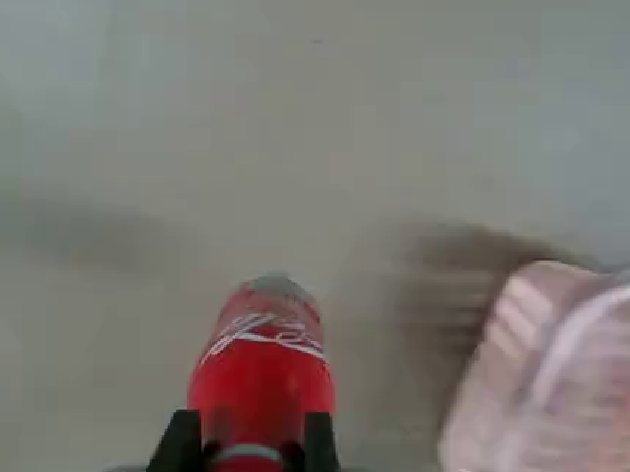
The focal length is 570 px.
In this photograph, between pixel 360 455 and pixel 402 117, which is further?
pixel 360 455

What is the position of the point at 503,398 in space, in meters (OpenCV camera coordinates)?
(0.160, 0.139, 0.491)

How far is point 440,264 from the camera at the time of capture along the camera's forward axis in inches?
21.08

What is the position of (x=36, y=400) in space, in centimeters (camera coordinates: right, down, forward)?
(-28.4, 16.8, 56.1)

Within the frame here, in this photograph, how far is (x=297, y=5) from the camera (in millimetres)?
491

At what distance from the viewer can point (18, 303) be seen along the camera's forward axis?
541mm

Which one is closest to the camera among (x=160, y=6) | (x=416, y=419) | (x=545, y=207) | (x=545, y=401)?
(x=545, y=401)

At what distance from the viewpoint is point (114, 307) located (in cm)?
54.2

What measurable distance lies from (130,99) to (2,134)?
0.411 feet

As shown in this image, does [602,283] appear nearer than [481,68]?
Yes

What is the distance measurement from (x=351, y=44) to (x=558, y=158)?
0.680 ft

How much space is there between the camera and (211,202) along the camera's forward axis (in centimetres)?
52.3

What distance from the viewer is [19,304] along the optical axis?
54.1cm

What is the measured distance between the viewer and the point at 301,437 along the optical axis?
0.150 m

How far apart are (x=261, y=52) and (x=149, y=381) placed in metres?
0.331

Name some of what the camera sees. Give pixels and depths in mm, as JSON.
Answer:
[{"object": "red bottle", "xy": [260, 365], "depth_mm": 173}]

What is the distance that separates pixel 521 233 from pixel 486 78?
5.58 inches

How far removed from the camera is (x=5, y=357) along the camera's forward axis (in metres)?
0.552
